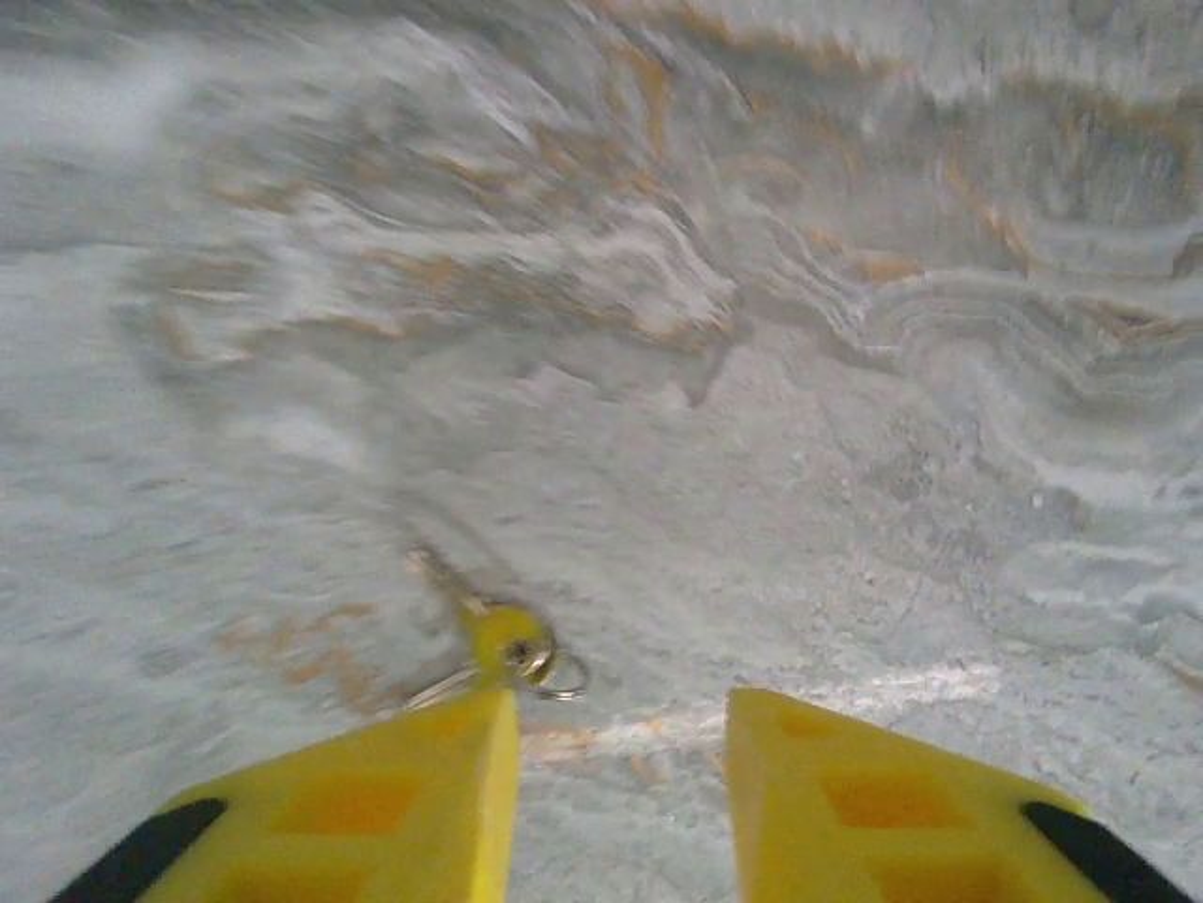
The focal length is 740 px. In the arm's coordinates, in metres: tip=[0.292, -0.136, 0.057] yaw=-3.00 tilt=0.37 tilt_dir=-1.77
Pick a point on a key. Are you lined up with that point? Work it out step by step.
Key: pixel (508, 640)
Spot straight below the gripper: (589, 615)
Offset right in the image ≈ -0.015 m
Offset up in the image ≈ -0.005 m
Image right, in the arm's axes = (cos(yaw), sin(yaw)) = (cos(-3.00), sin(-3.00)) = (-0.990, -0.141)
Image up, in the arm's axes = (-sin(yaw), cos(yaw)) = (0.141, -0.990)
Move = offset right × image right + offset up × image up = -0.015 × (-0.990, -0.141) + (-0.005) × (0.141, -0.990) = (0.014, 0.007) m
Target = tip + move = (0.292, -0.136) + (0.014, 0.007) = (0.306, -0.129) m
Distance to move = √(0.014² + 0.007²) = 0.016 m
Lined up (within 0.02 m)? 0.016 < 0.02, so yes
